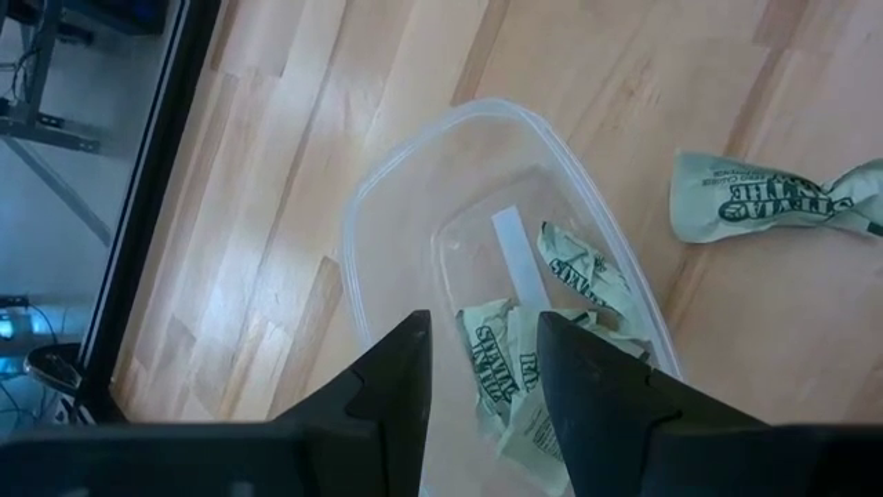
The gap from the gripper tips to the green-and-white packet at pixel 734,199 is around 4 inches.
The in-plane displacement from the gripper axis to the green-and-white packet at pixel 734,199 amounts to 3 inches right and 1 inch up.
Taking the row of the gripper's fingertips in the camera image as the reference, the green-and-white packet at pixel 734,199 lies above it.
